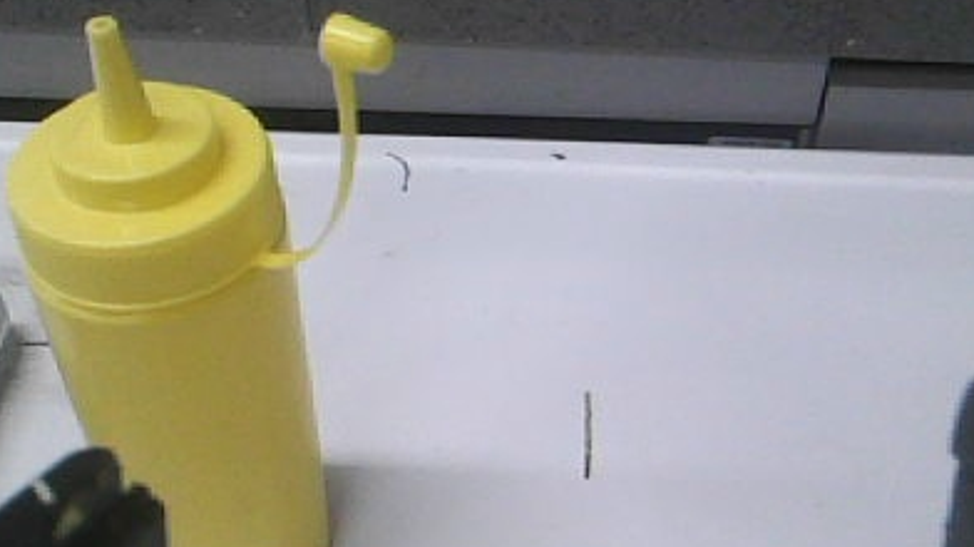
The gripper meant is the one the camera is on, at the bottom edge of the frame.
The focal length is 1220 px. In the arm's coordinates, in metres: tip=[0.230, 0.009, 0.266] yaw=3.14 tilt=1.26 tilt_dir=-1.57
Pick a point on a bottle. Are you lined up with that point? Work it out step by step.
Bottle: pixel (185, 346)
Where the gripper would land if it went straight down: below the image
Gap right in the image: about -0.086 m
Gap up in the image: about 0.133 m
Image right, in the arm's axes = (cos(yaw), sin(yaw)) = (cos(3.14), sin(3.14)) = (-1.000, 0.002)
Image up, in the arm's axes = (-sin(yaw), cos(yaw)) = (-0.002, -1.000)
Move = gap right * image right + gap up * image up = -0.086 * (-1.000, 0.002) + 0.133 * (-0.002, -1.000) = (0.086, -0.133) m
Goal = tip + move = (0.230, 0.009) + (0.086, -0.133) = (0.316, -0.124) m
Distance to move = sqrt(0.086^2 + (-0.133)^2) = 0.158 m
Lined up (within 0.02 m)? 0.158 >= 0.02, so no
